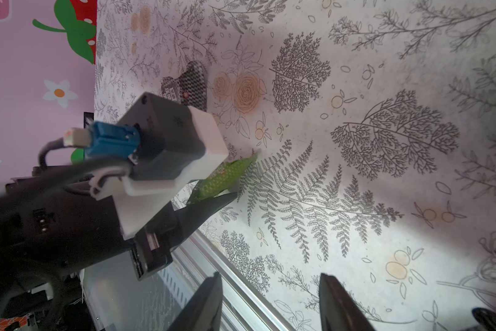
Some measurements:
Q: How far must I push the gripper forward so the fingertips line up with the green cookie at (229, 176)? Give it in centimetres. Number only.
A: 12
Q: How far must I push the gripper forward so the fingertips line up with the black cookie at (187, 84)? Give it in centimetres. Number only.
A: 21
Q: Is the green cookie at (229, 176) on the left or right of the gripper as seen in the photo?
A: left
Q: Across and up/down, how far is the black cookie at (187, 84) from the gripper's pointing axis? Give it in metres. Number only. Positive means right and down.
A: [-0.10, -0.06]
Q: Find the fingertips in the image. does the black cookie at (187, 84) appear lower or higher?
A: higher
